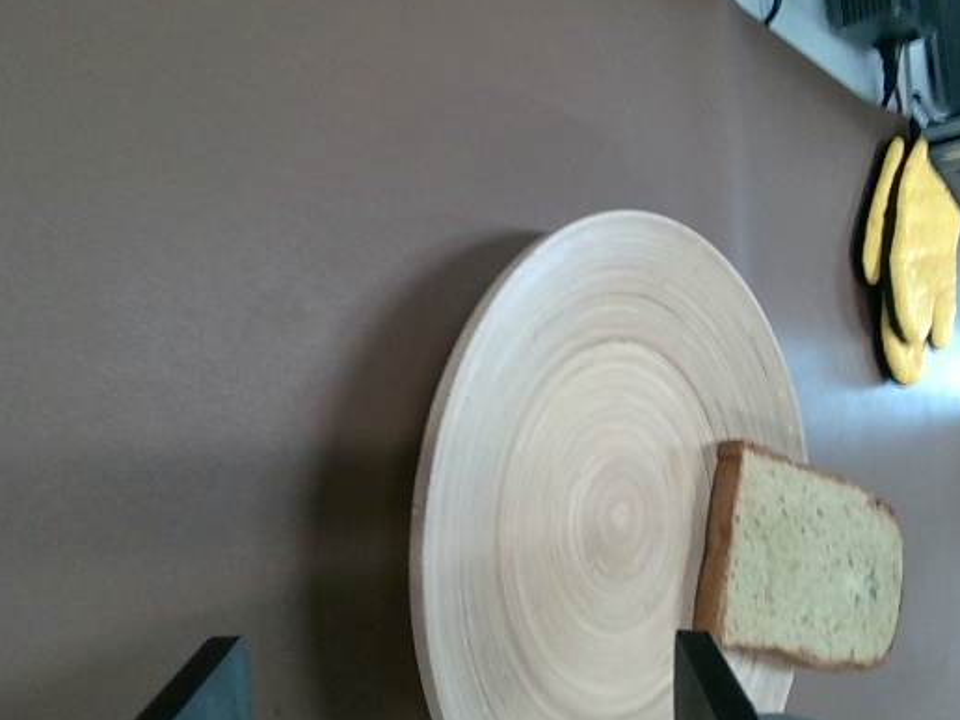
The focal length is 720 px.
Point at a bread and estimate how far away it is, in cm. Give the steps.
Location: (799, 581)
Edges: (789, 657), (817, 471)
Apparent span = sqrt((817 - 789)^2 + (657 - 471)^2) = 188 px
Real span: about 10.8 cm
Depth = focal length * real span / apparent span = 720 * 10.8 / 188 = 41.4 cm
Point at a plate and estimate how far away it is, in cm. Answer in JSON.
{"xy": [622, 352], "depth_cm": 36.8}
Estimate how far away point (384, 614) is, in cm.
28.3
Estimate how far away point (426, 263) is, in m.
0.308
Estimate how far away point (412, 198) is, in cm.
30.4
